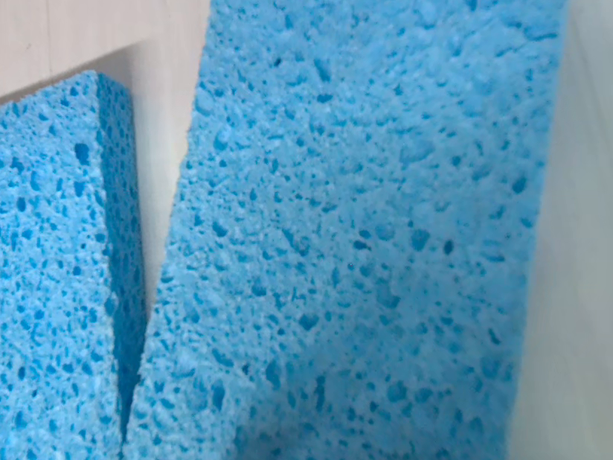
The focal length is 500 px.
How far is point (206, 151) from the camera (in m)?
0.116
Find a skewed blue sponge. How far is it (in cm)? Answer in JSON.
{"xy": [336, 339], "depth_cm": 10.1}
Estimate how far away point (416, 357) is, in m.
0.096
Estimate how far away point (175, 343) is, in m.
0.110
